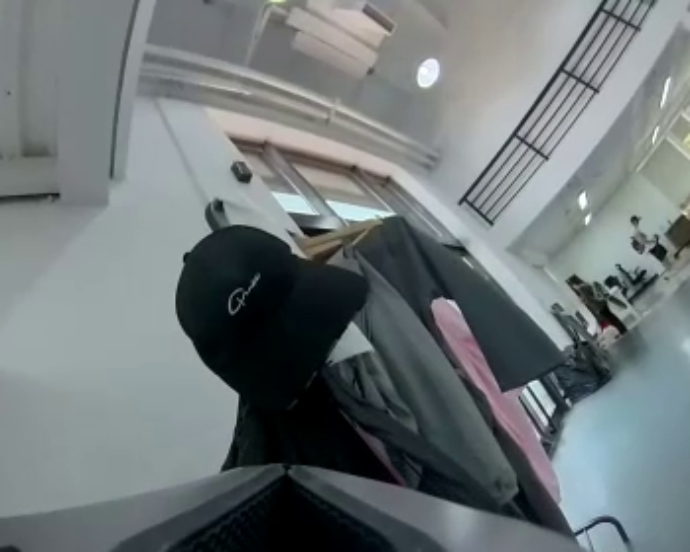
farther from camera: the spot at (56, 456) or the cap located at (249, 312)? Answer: The spot at (56, 456)
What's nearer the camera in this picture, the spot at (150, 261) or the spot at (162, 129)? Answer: The spot at (150, 261)
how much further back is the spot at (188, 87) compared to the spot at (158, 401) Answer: 84.1 inches
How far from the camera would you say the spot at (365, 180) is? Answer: 197.9 inches
